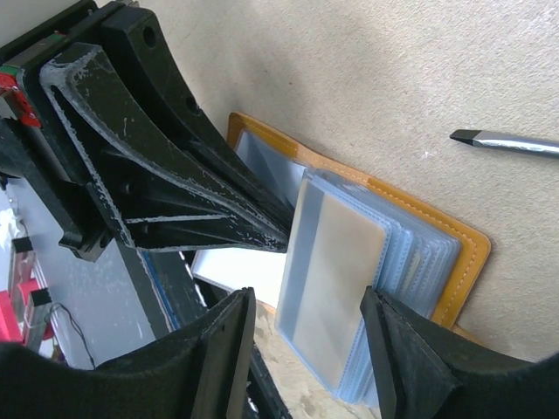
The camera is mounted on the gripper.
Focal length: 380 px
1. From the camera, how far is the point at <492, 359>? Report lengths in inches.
2.8in, roughly.
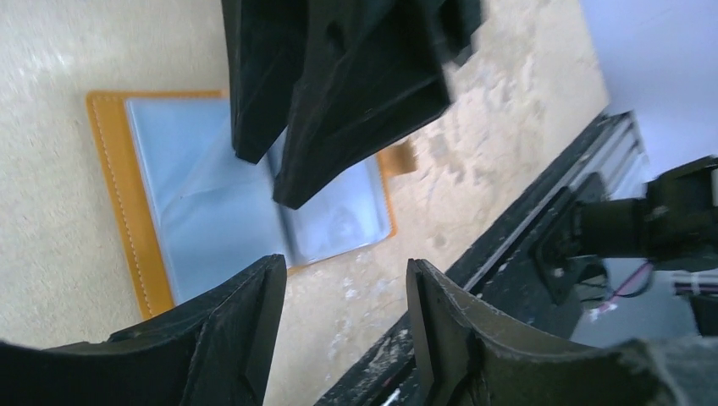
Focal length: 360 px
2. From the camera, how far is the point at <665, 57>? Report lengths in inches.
20.3in, roughly.
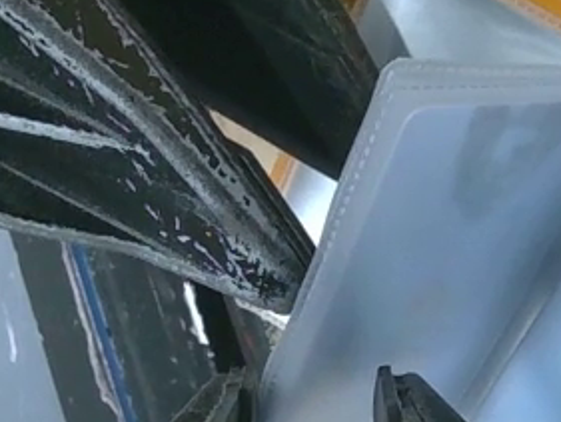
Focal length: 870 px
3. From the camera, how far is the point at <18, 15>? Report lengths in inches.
4.4in, roughly.
